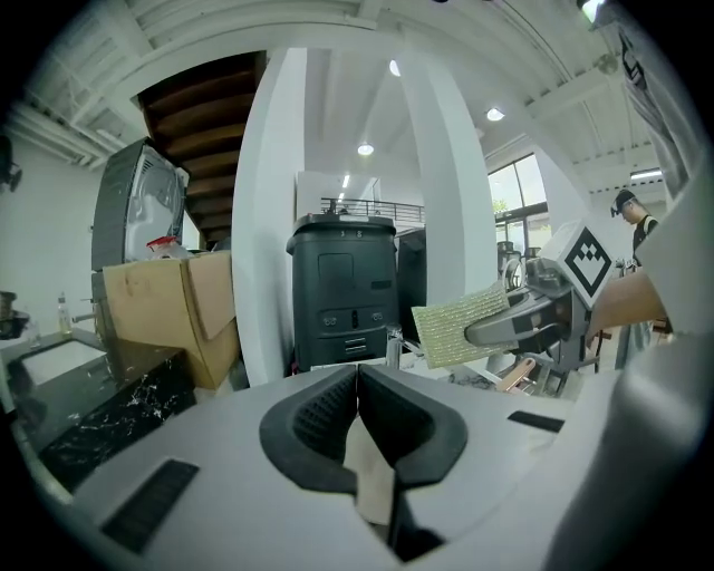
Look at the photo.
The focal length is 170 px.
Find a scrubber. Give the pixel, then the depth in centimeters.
(460, 328), 19.1 centimetres

